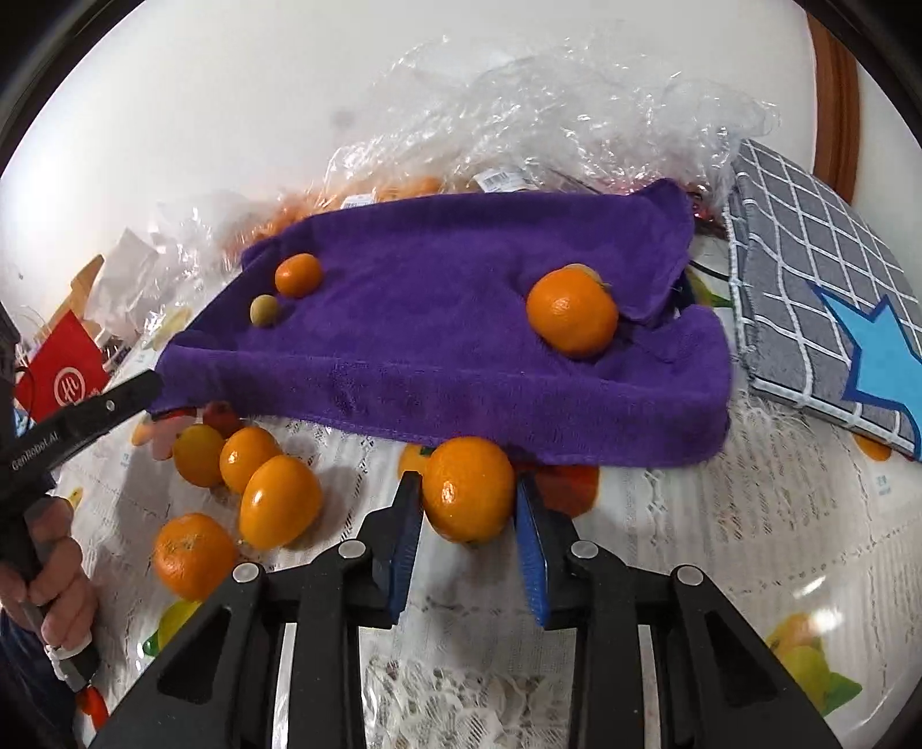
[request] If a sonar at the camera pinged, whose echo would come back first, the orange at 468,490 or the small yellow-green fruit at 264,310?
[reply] The orange
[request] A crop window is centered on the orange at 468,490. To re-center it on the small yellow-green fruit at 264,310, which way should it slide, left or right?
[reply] Left
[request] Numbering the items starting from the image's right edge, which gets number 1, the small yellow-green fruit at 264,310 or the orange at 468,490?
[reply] The orange
